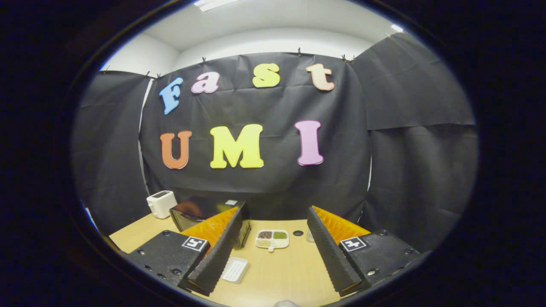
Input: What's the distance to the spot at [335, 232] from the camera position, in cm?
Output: 8.9 centimeters
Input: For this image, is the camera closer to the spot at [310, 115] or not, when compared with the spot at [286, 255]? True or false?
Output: false
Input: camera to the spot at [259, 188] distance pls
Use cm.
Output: 82.3 centimeters
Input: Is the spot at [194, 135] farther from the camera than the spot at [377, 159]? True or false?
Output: true
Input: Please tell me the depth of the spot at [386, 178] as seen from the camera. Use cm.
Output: 60.8 centimeters
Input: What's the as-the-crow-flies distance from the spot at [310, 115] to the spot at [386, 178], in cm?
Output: 65.4 centimeters
